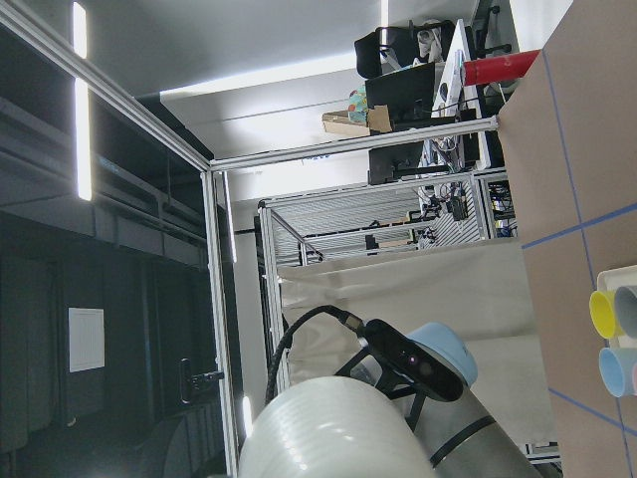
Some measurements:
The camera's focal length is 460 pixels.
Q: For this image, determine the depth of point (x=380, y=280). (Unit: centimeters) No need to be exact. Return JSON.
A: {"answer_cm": 194}
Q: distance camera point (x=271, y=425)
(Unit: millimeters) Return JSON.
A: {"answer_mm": 218}
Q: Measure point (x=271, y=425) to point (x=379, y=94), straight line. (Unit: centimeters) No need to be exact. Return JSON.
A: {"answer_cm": 211}
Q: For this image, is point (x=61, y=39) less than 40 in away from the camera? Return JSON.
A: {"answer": true}
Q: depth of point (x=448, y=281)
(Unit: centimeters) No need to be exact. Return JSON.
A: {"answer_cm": 190}
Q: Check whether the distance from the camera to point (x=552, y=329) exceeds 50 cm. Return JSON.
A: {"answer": true}
